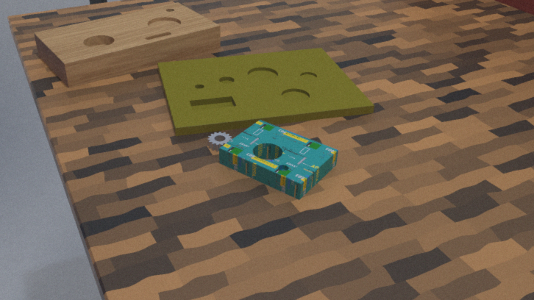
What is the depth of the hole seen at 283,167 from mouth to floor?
5 millimetres.
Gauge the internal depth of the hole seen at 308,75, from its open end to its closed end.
3 millimetres.
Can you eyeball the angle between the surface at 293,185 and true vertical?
1 degree.
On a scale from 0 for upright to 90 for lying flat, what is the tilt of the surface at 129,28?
90 degrees.
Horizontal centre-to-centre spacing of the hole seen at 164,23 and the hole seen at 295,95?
226 millimetres.
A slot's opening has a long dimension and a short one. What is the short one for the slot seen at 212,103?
22 millimetres.
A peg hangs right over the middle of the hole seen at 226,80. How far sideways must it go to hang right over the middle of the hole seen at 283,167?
190 millimetres.
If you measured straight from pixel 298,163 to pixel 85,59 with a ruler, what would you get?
294 millimetres.
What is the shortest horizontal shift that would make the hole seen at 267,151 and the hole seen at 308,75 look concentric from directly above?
180 millimetres.
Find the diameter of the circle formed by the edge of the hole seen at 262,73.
36 millimetres.
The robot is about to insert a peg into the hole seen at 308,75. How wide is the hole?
20 millimetres.
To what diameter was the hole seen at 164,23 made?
44 millimetres.
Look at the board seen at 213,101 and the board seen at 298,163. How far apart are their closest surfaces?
15 millimetres.
